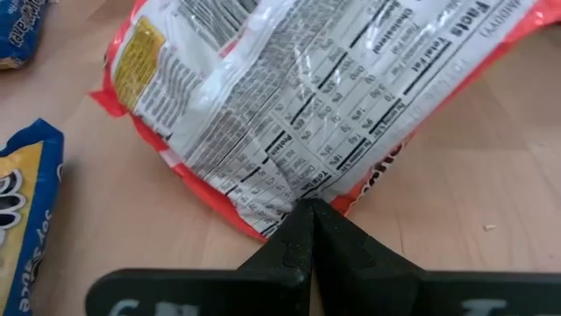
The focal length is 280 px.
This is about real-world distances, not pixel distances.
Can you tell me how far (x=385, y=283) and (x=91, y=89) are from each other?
6.79 inches

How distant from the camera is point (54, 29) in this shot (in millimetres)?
190

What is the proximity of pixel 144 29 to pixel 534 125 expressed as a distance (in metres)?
0.165

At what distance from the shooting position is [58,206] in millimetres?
109

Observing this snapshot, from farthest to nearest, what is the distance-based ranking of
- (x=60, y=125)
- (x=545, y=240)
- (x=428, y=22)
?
(x=60, y=125) → (x=545, y=240) → (x=428, y=22)

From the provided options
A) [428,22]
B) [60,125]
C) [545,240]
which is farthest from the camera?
[60,125]

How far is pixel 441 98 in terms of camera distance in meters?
0.078

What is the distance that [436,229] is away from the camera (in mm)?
97

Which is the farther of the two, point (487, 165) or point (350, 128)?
point (487, 165)

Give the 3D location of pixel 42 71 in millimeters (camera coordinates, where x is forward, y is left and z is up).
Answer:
(164, 141, 53)

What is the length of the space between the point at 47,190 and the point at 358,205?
114mm

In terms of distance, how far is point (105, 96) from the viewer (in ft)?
0.352

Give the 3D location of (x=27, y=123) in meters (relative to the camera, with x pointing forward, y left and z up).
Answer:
(0.139, 0.127, 0.019)

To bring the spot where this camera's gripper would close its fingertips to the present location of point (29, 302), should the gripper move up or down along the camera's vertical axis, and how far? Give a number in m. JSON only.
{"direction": "down", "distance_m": 0.025}

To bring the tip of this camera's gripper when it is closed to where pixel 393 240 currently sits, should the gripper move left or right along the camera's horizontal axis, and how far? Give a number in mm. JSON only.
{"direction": "right", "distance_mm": 28}

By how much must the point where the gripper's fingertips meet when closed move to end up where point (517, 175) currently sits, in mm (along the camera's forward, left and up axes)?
(2, -83, 14)

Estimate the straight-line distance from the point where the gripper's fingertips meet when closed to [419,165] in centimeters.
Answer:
5.0

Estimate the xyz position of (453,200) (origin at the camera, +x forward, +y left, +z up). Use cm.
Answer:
(10.5, -6.3, -1.4)

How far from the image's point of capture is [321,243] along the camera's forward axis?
8.5 cm

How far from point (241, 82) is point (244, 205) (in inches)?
1.64

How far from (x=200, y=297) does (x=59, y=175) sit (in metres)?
0.103

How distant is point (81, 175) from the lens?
0.384 feet

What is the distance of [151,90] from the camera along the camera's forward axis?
0.321 ft

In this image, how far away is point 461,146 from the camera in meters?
0.122

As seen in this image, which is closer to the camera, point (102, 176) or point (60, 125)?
point (102, 176)

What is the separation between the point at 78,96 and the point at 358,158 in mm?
151
